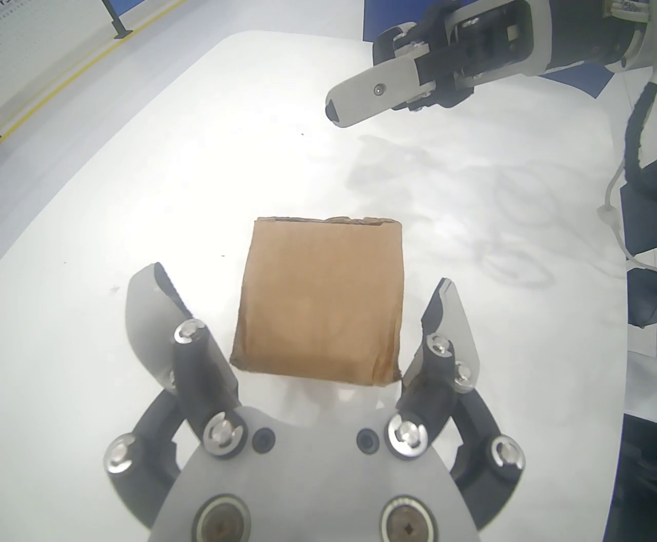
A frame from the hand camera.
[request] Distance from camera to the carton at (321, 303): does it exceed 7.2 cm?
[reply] Yes.
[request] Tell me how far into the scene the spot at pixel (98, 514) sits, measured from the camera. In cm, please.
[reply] 15.4 cm.
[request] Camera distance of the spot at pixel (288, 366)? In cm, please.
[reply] 11.1 cm.
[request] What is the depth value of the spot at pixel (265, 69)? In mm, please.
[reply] 350 mm.
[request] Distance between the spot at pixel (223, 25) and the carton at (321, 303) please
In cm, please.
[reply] 276.4 cm.
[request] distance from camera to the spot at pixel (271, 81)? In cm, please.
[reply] 33.6 cm.
